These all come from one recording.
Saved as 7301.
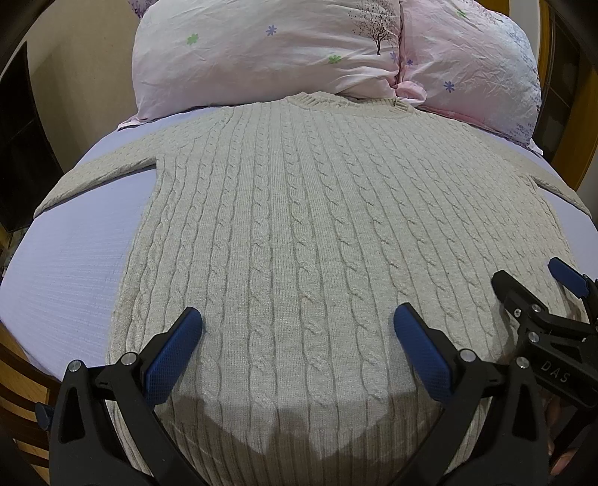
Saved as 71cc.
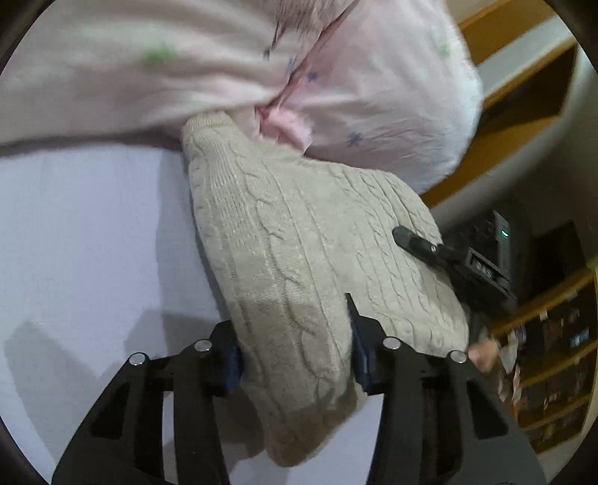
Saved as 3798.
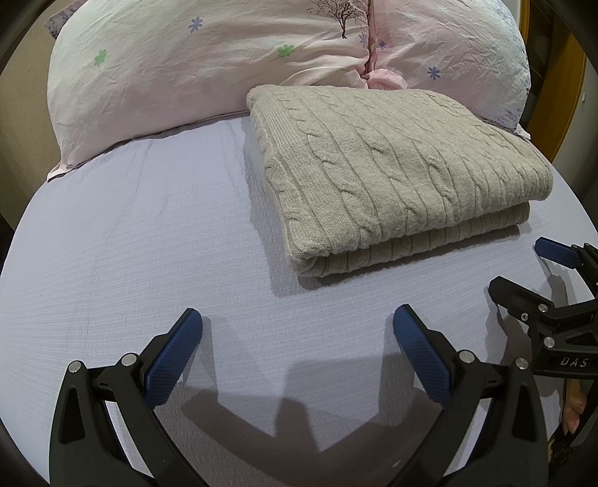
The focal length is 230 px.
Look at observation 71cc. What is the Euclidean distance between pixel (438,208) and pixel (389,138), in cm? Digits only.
195.9
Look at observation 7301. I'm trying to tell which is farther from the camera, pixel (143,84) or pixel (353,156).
pixel (143,84)
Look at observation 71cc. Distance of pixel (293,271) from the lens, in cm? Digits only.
9.7
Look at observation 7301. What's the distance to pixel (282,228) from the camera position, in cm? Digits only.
13.2
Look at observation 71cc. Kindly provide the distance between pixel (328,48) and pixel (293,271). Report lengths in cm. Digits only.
23.6
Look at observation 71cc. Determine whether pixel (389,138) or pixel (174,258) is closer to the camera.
pixel (174,258)
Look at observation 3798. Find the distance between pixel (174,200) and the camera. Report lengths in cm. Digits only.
14.6
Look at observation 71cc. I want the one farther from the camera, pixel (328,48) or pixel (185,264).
pixel (328,48)
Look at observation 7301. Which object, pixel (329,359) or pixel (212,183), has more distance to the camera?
pixel (212,183)
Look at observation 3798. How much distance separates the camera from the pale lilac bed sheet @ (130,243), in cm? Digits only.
12.5
